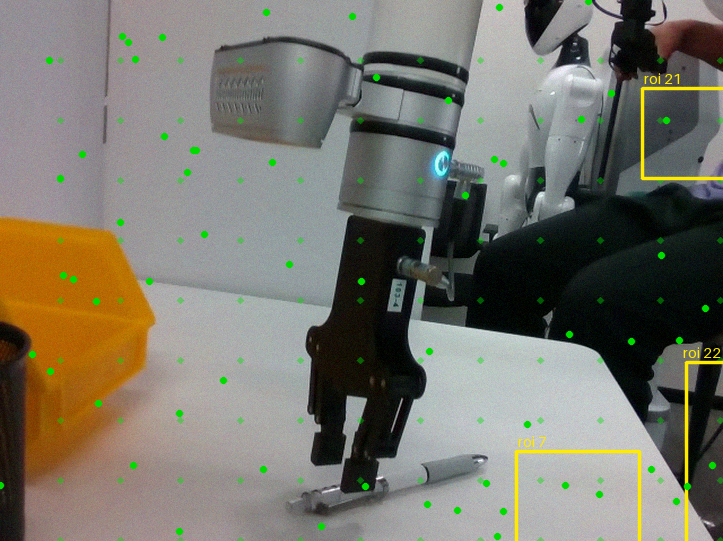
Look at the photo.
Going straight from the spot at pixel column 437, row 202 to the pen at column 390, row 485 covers 18.5cm.
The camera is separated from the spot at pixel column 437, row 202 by 33.1cm.
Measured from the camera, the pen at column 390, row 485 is 41.7cm away.
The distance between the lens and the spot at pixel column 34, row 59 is 67.4cm.
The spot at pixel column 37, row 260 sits 49.5cm from the camera.
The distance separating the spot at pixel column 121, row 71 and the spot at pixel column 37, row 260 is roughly 38.6cm.
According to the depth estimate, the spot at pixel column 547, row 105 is 189.1cm from the camera.
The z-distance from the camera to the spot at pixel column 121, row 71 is 80.5cm.
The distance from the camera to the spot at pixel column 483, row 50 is 252.6cm.
